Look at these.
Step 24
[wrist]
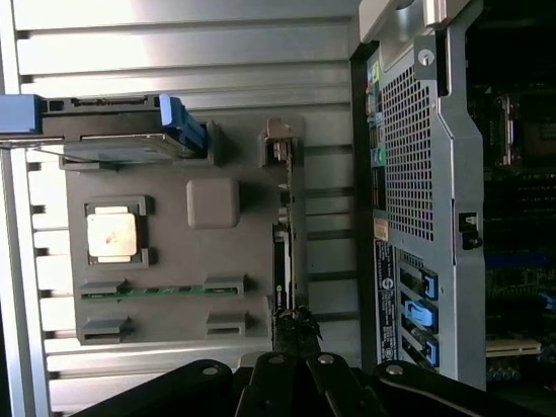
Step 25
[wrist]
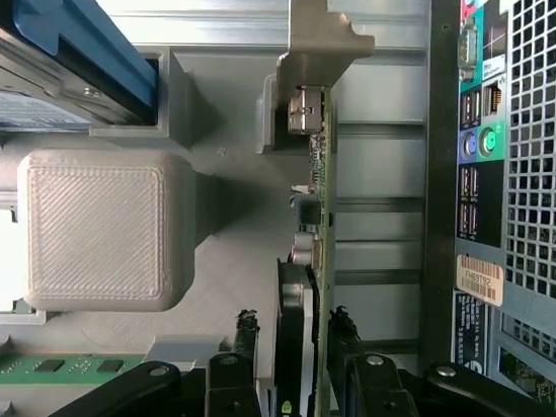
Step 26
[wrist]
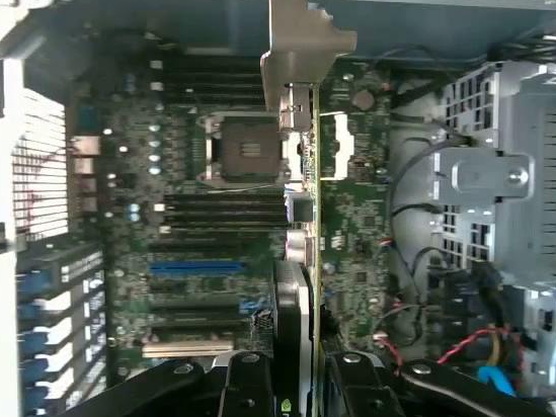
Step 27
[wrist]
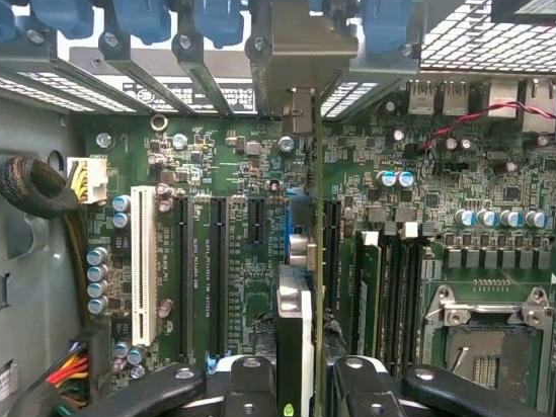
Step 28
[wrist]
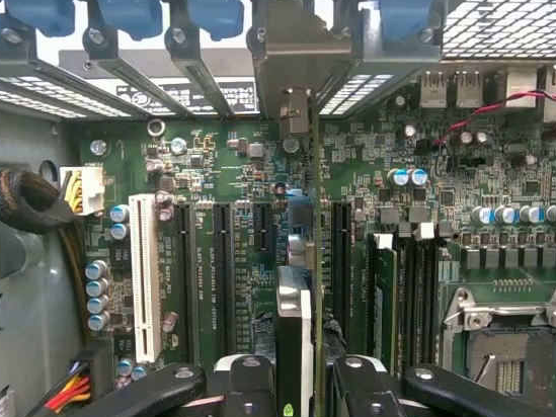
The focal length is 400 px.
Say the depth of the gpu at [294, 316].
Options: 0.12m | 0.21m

0.12m

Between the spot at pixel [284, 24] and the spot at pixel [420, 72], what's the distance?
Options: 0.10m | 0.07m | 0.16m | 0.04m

0.04m

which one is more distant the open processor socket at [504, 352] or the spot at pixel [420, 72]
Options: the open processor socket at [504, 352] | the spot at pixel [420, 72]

the open processor socket at [504, 352]

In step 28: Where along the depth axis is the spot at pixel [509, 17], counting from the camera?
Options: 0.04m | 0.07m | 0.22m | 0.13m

0.13m

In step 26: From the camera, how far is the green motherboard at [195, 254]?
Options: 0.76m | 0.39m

0.39m

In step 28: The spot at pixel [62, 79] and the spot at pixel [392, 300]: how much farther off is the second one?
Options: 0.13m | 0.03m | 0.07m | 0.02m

0.07m

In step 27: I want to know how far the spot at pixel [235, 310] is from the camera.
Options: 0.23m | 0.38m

0.23m

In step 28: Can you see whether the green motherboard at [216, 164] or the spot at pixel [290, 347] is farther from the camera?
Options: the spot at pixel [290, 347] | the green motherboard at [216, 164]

the green motherboard at [216, 164]

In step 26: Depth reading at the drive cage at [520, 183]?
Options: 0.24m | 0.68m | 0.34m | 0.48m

0.34m

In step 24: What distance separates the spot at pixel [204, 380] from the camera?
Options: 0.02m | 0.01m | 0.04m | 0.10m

0.10m

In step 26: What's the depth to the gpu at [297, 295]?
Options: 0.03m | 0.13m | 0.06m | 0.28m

0.13m

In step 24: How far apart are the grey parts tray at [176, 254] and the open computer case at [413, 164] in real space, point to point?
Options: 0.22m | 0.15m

0.22m

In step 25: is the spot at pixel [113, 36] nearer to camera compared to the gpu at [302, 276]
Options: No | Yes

Yes

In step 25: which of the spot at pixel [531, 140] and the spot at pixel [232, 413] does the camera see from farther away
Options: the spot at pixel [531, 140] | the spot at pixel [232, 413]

the spot at pixel [531, 140]

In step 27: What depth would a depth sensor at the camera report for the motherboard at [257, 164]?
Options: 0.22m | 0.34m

0.22m

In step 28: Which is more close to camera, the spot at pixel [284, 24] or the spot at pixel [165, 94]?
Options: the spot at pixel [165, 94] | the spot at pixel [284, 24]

the spot at pixel [284, 24]

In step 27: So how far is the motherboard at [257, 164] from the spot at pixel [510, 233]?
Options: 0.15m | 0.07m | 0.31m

0.15m

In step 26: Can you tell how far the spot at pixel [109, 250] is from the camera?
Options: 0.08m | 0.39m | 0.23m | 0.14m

0.39m

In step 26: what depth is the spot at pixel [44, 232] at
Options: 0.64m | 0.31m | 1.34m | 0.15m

0.31m

